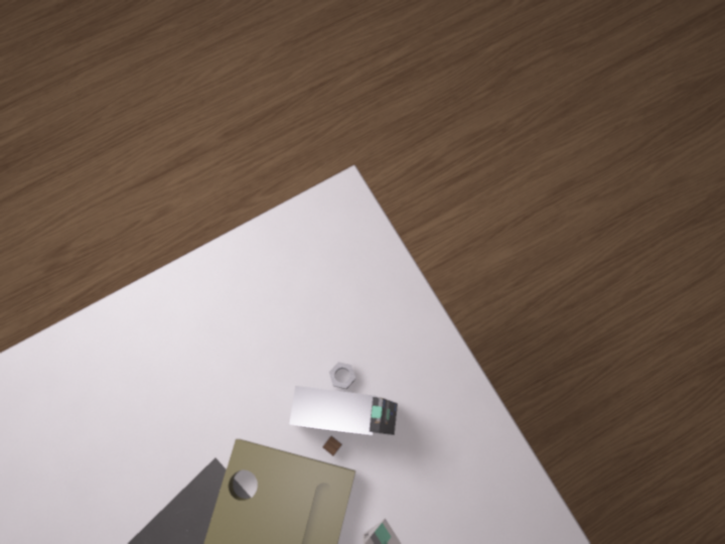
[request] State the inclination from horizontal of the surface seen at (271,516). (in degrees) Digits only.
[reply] 0
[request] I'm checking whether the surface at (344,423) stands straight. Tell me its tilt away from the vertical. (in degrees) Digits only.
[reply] 90
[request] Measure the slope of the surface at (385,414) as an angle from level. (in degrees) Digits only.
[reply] 73
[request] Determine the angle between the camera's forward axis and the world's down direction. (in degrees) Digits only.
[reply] 15
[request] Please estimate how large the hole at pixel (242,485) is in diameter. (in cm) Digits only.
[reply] 3.7
